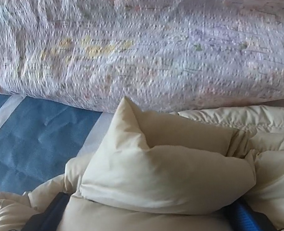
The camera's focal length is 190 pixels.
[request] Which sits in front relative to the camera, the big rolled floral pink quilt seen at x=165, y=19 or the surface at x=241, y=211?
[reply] The surface at x=241, y=211 is nearer.
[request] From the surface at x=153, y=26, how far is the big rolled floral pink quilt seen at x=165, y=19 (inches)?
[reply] ~0.4 inches
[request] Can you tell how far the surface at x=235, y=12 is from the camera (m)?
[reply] Its depth is about 0.105 meters.
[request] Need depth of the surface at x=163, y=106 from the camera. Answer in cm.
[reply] 13.1 centimeters, roughly.
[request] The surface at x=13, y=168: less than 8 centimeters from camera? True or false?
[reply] false
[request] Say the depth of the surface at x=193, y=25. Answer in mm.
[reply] Approximately 117 millimeters.
